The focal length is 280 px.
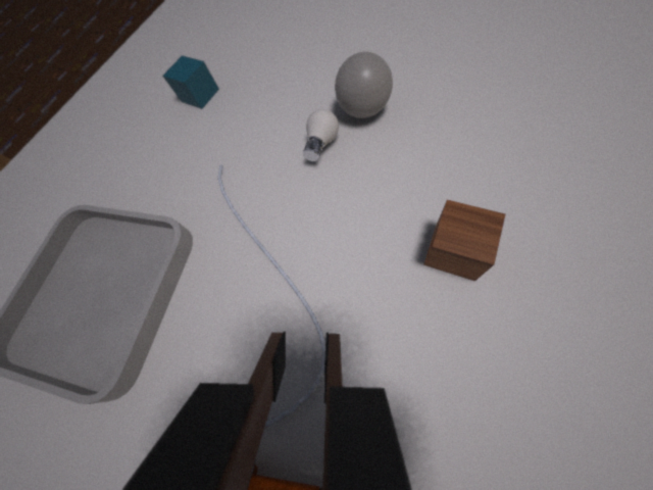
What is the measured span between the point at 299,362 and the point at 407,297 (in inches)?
3.83

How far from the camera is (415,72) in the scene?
0.316 metres

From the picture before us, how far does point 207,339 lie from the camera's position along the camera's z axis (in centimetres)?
23.5

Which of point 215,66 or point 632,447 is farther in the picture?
point 215,66

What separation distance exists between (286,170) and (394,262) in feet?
0.472

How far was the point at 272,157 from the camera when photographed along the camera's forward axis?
300 millimetres

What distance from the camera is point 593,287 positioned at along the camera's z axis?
0.205 meters

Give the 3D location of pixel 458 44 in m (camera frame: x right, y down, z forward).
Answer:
(0.150, -0.228, 0.322)

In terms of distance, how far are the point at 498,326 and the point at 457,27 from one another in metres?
0.341

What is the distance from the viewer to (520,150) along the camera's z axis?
0.257 meters

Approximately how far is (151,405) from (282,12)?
49.4 cm

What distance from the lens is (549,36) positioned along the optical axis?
0.306 metres

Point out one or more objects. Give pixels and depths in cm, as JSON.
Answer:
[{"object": "ball", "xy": [363, 85], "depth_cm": 25.5}, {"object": "block", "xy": [465, 240], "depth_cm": 19.3}, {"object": "tray", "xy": [92, 302], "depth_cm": 26.2}, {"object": "bulb", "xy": [319, 133], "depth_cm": 27.0}]

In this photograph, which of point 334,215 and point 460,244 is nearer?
point 460,244

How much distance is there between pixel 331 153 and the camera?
0.290 m

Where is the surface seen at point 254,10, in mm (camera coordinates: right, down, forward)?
(-105, -343, 416)

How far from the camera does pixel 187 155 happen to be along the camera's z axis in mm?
321

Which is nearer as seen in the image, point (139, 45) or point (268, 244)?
point (268, 244)
